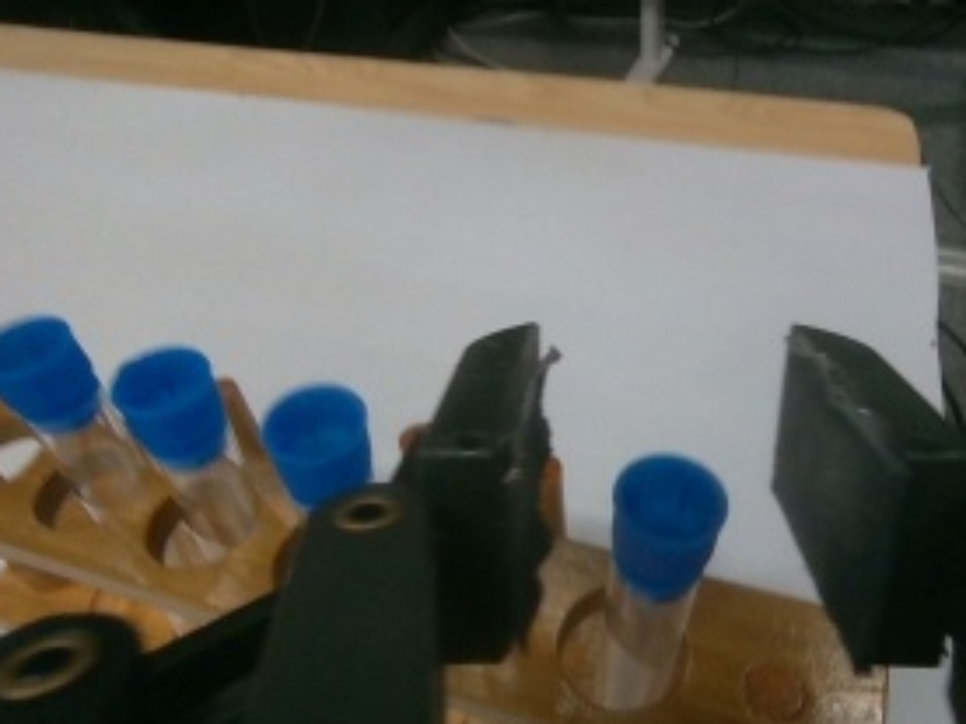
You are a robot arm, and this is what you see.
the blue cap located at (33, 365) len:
0.022 m
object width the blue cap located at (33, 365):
0.015 m
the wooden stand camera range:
0.125 m
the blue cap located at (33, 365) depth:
0.133 m
